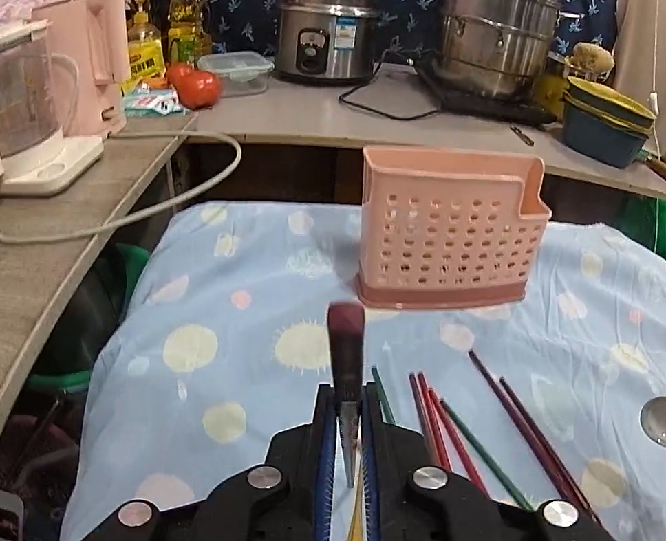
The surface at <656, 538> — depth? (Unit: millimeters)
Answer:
Roughly 214 millimeters.
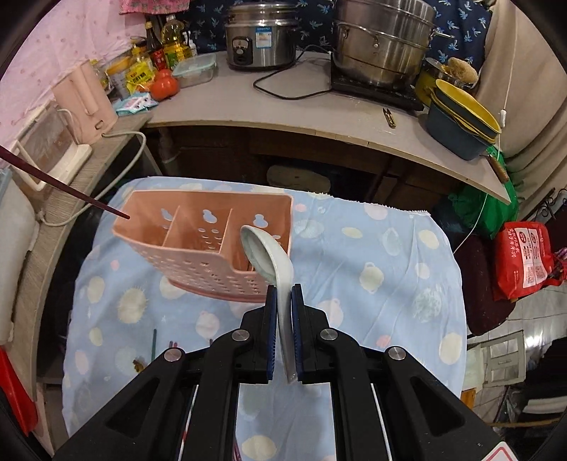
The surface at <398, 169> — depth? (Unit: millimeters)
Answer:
Roughly 606 millimeters.
